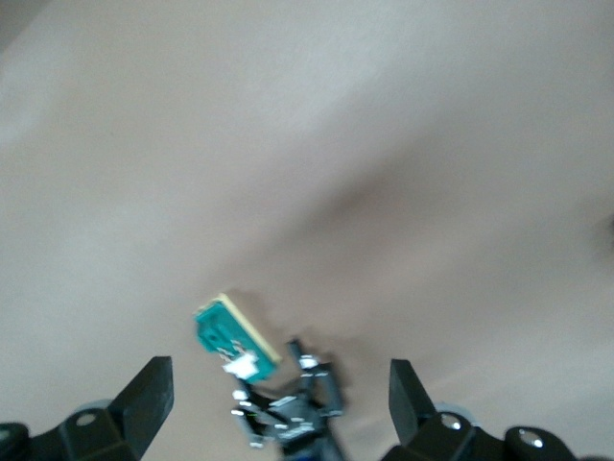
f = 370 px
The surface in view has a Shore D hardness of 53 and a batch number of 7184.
> Which is the closer of the two, the spot at (x=491, y=65) or the point at pixel (x=229, y=333)? Tell me briefly.
The spot at (x=491, y=65), I think.
> Does the spot at (x=207, y=362) appear deeper in the image than the spot at (x=149, y=200)? Answer yes or no.
Yes
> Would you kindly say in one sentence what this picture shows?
A small teal and cream block with some white on it sits beside a black jointed mechanism, above a plain pale surface.
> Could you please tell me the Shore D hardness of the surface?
The surface has a Shore D hardness of 53.
> What is the distance between the point at pixel (x=229, y=333) and the spot at (x=491, y=65), measured point to point? Tell me briefly.
approx 15.9 in
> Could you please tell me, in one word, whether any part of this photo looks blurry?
Yes
> Estimate depth: the spot at (x=269, y=232). Tell me briefly.
Close to 17.6 in.
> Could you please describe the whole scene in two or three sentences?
A plain, pale grey-beige surface with soft shadows fills most of the view. Near the bottom centre, a black mechanical device with shiny metal fasteners is next to a teal and cream block that has a white patch. Black angular parts with screws reach in from the lower left and lower right.
